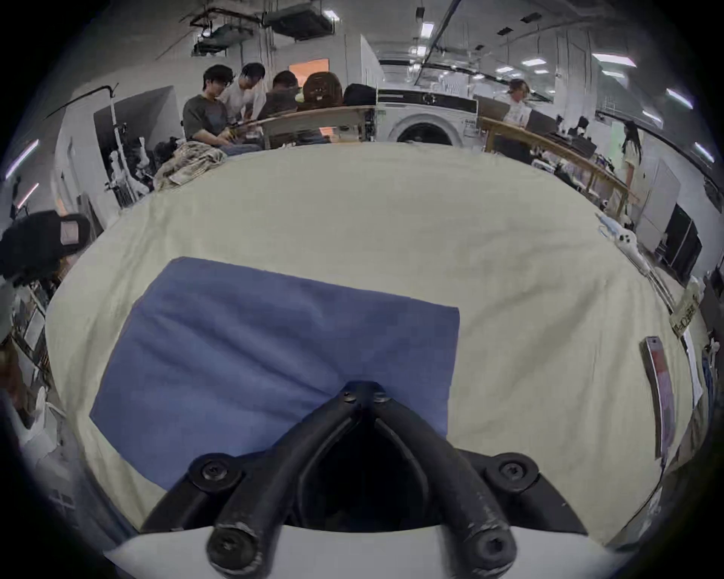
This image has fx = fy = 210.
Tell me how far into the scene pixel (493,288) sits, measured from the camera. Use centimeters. 16 cm.
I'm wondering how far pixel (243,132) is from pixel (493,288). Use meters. 1.76 m.
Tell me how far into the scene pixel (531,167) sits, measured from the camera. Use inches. 24 in.
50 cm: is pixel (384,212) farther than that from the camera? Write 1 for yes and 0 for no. 0
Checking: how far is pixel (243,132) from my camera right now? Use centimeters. 111 cm.
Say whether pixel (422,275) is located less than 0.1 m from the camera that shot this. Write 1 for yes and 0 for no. 0
